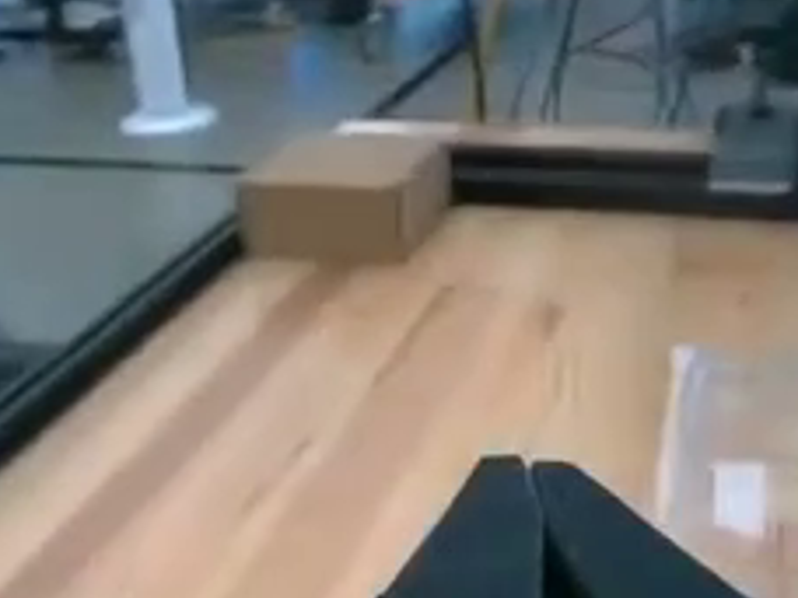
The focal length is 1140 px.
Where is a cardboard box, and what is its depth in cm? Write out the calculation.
Location: (341, 204)
Edge pixels: (239, 195), (445, 204)
Span in pixels = √((445 − 239)² + (204 − 195)²) = 206 px
Real span ≈ 13.2 cm
Depth = focal length × real span ÷ span in pixels = 1140 × 13.2 ÷ 206 = 73.0 cm
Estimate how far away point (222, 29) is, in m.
4.698
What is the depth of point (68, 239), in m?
2.832
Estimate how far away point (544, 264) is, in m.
0.690
